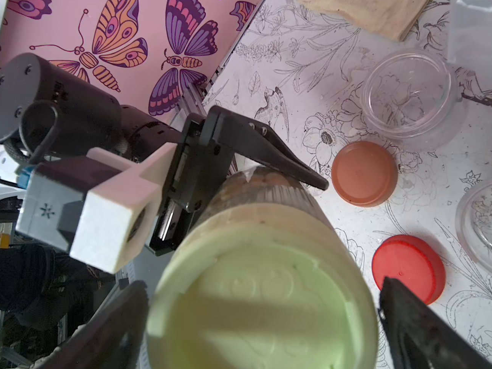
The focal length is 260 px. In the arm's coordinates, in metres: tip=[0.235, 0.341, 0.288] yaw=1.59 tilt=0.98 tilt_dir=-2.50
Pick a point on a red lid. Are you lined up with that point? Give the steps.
Red lid: pixel (407, 261)
Spot straight below the gripper: (264, 296)
Gap right in the picture ≈ -0.011 m (measured in the arm's xy plane; from this camera angle, the point appears right of the landing spot)
Gap up in the picture ≈ -0.009 m (measured in the arm's xy plane; from this camera angle, the point appears above the landing spot)
Picture right, in the arm's axes = (cos(yaw), sin(yaw)) = (cos(1.59), sin(1.59)) = (-0.019, 1.000)
Picture up, in the arm's axes = (-sin(yaw), cos(yaw)) = (-1.000, -0.019)
Move = gap right × picture right + gap up × picture up = -0.011 × (-0.019, 1.000) + (-0.009) × (-1.000, -0.019) = (0.009, -0.011) m
Target = tip + move = (0.235, 0.341) + (0.009, -0.011) = (0.244, 0.330) m
Distance to move = √(0.009² + (-0.011)²) = 0.014 m
Lined up (within 0.02 m)? 0.014 < 0.02, so yes
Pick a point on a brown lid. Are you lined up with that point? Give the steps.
Brown lid: pixel (364, 166)
Spot straight below the gripper: (264, 296)
Gap right in the picture ≈ -0.050 m (measured in the arm's xy plane; from this camera angle, the point appears right of the landing spot)
Gap up in the picture ≈ 0.097 m
Picture right, in the arm's axes = (cos(yaw), sin(yaw)) = (cos(1.59), sin(1.59)) = (-0.019, 1.000)
Picture up, in the arm's axes = (-sin(yaw), cos(yaw)) = (-1.000, -0.019)
Move = gap right × picture right + gap up × picture up = -0.050 × (-0.019, 1.000) + 0.097 × (-1.000, -0.019) = (-0.096, -0.052) m
Target = tip + move = (0.235, 0.341) + (-0.096, -0.052) = (0.139, 0.289) m
Distance to move = √((-0.096)² + (-0.052)²) = 0.109 m
Lined up (within 0.02 m)? 0.109 ≥ 0.02, so no
